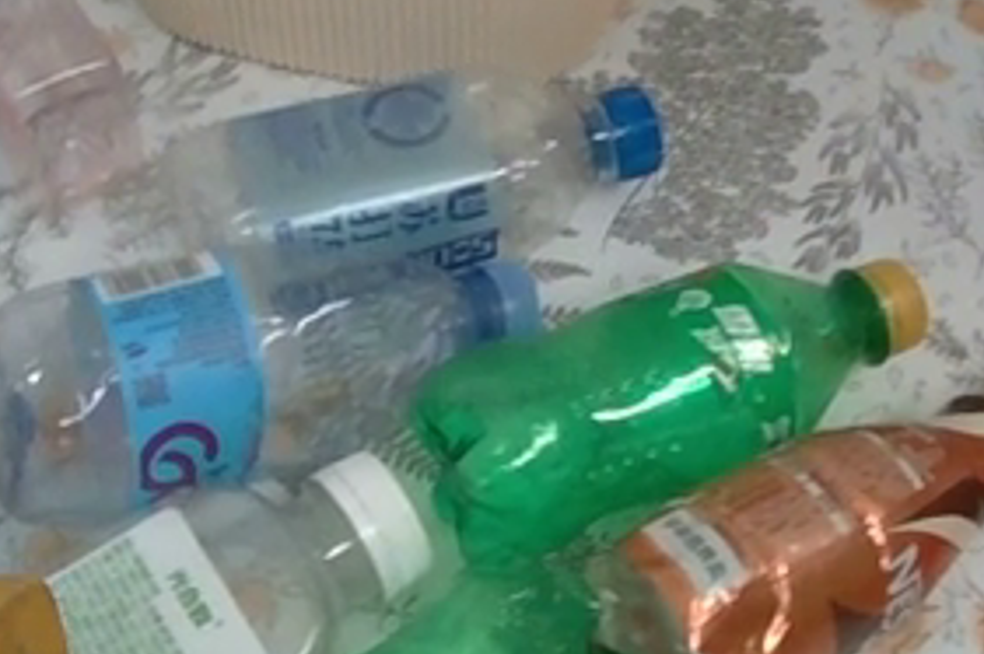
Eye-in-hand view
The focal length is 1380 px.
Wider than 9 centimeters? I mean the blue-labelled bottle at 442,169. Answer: no
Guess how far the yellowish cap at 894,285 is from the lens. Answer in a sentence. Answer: It's about 43.1 centimeters away.
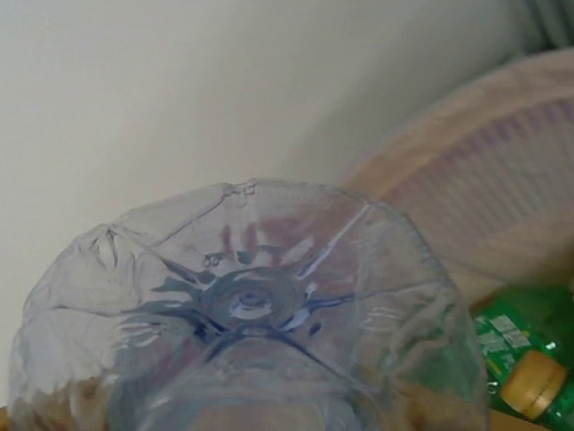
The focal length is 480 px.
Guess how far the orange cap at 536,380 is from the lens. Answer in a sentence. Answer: It's about 23.1 centimeters away.
